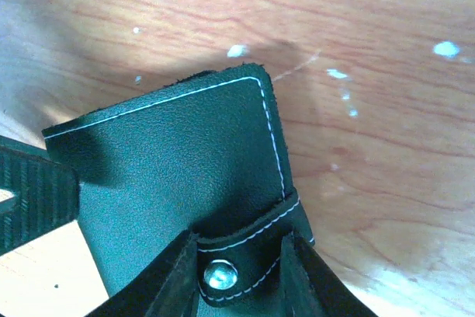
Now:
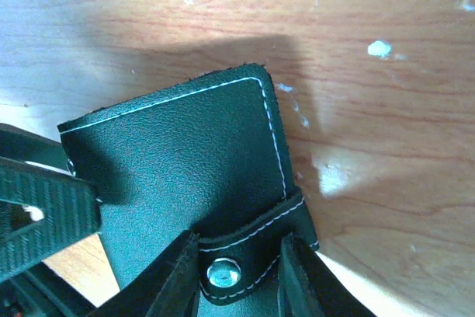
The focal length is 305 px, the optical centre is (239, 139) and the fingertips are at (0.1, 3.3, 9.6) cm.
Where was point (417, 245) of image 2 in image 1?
[443, 239]
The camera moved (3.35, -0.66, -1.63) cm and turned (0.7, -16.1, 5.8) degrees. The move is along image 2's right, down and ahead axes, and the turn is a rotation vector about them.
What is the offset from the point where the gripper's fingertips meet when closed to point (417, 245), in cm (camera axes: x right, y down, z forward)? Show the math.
Same point in image 1: (443, 239)
Lens distortion: small
Without the rotation = (443, 239) rotated by (-0.7, 16.1, -5.8) degrees = (616, 241)
Disparity in x = 616 - 417 = 199 px
Pixels from centre = 616 - 239 = 377 px
Depth = (focal length * move right - pixels from centre * move ahead) / disparity = (305 * 3.35 - 377 * (-1.63)) / 199 = (1021.75 - (-614.51)) / 199 = 1636.26 / 199 = 8.2 cm
Right of the camera = (x - centre x) * depth / focal length = (417 - 239) * 8.2 / 305 = 4.8 cm
Down from the camera = (y - centre y) * depth / focal length = (245 - 139) * 8.2 / 305 = 2.8 cm
From the fingertips = (right, down, depth) - fingertips = (4.8, 2.8, 8.2) - (0.1, 3.3, 9.6) = (4.7, -0.5, -1.4) cm
Is that point where the fingertips would close? maybe
